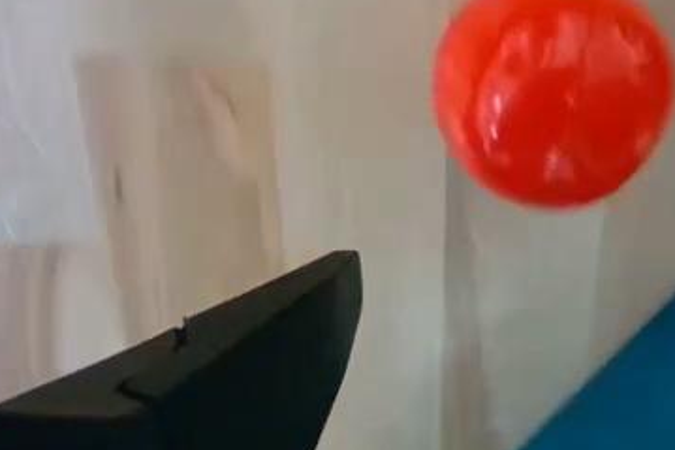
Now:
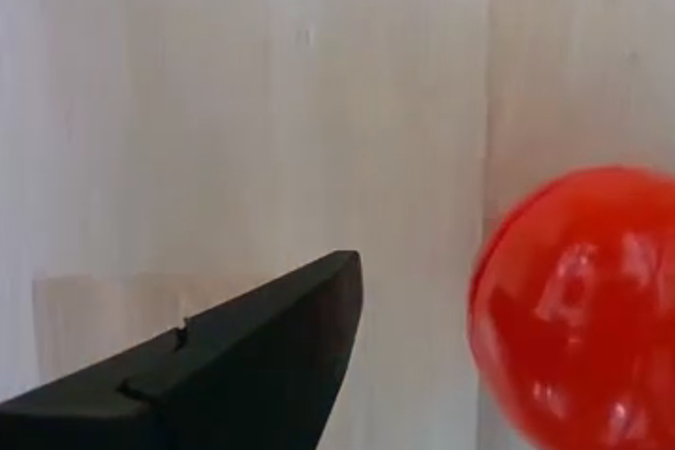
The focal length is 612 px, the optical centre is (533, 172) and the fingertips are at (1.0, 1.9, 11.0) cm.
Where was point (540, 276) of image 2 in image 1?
[487, 52]
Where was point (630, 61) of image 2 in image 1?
out of view
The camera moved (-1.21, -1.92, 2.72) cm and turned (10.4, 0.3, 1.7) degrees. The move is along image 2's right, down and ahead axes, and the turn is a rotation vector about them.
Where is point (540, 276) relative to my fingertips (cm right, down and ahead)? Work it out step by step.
In image 1: (487, 52)
Lens distortion: small
Corrected for the turn = (487, 52) rotated by (-10.4, -0.3, -1.7) degrees = (483, 166)
Parallax in y = 166 - 276 = -110 px
Pixels from centre = 166 - 172 = -6 px
Depth = (focal length × move down - pixels from centre × move ahead) / parallax = (612 × (-1.92) - (-6) × 2.72) / (-110) = (-1175.04 - (-16.32)) / (-110) = -1158.72 / (-110) = 10.5 cm
Right of the camera = (x - centre x) × depth / focal length = (540 - 533) × 10.5 / 612 = 0.1 cm
Down from the camera = (y - centre y) × depth / focal length = (276 - 172) × 10.5 / 612 = 1.8 cm
Offset = (right, down, depth) - fingertips = (0.1, 1.8, 10.5) - (1.0, 1.9, 11.0) = (-0.9, -0.1, -0.5) cm
Would closing now pinch that exact spot? yes
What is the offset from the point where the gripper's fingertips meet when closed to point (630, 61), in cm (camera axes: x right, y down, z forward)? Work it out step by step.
In image 1: out of view, so can't triangulate
Estimated depth ≈ 13.6 cm
Right of the camera = (x - centre x) × depth / focal length = (630 - 533) × 13.6 / 612 = 2.2 cm
Down from the camera = (y - centre y) × depth / focal length = (61 - 172) × 13.6 / 612 = -2.5 cm
Offset = (right, down, depth) - fingertips = (2.2, -2.5, 13.6) - (1.0, 1.9, 11.0) = (1.2, -4.4, 2.6) cm
Would closing now pinch that exact spot? no
